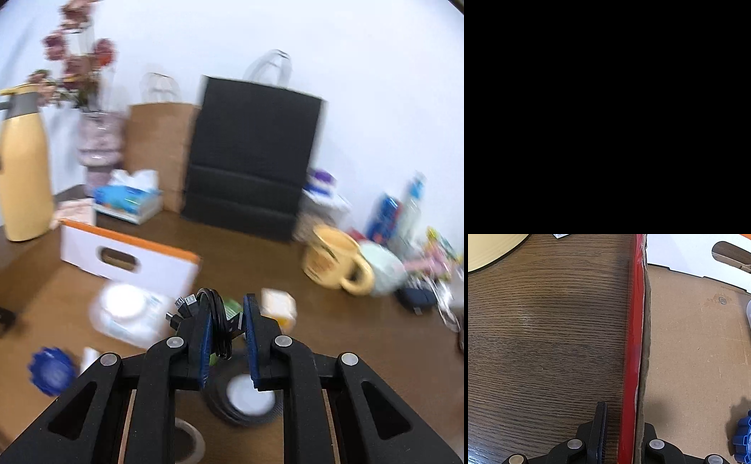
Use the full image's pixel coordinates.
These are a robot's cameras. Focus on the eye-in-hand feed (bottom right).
| closer to viewer the box at (x=638, y=334) vs the spot at pixel (x=573, y=370) | box at (x=638, y=334) |
| est. distance the spot at pixel (x=585, y=283) to the spot at pixel (x=716, y=424) (centimetres) | 17 |
| the spot at pixel (x=630, y=240) distance from viewpoint (centimetres) | 20 |
| the spot at pixel (x=585, y=283)-the spot at pixel (x=486, y=397) closer to camera | spot at pixel (x=486, y=397) |
| d(the box at (x=638, y=334), the spot at pixel (x=539, y=400)) (centimetres) | 9 |
| the spot at pixel (x=716, y=424) distance from viewpoint (centimetres) | 13 |
| point-to-point distance the spot at pixel (x=539, y=333)–the spot at pixel (x=486, y=397) (centimetres) | 7 |
